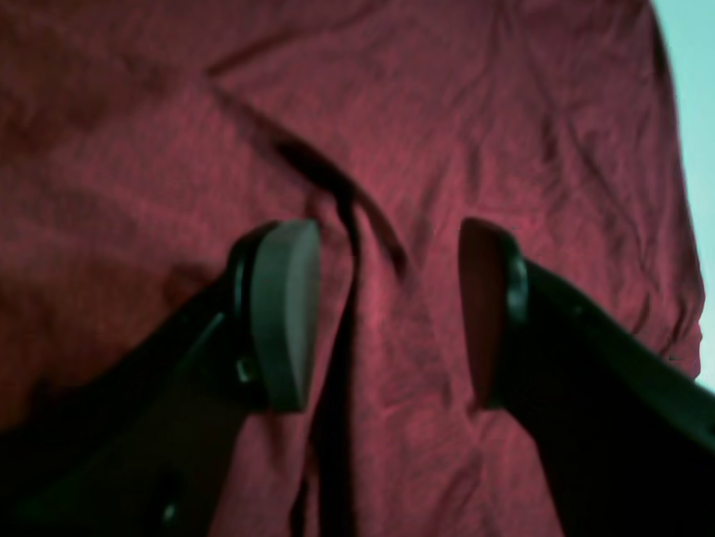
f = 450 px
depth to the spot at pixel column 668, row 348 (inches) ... 9
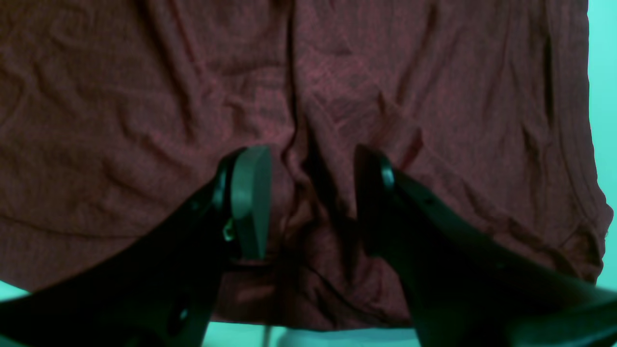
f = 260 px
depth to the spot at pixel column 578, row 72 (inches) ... 7
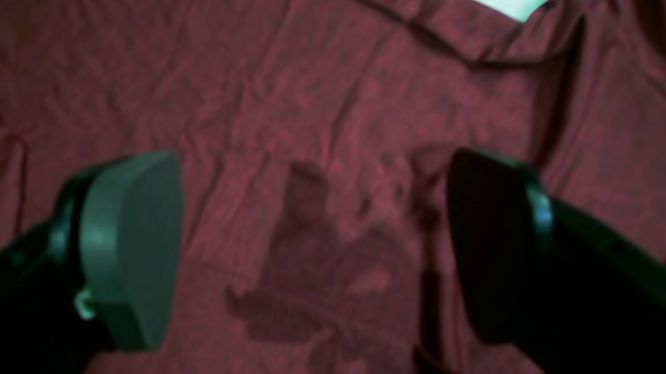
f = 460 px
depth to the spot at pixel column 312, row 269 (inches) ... 9
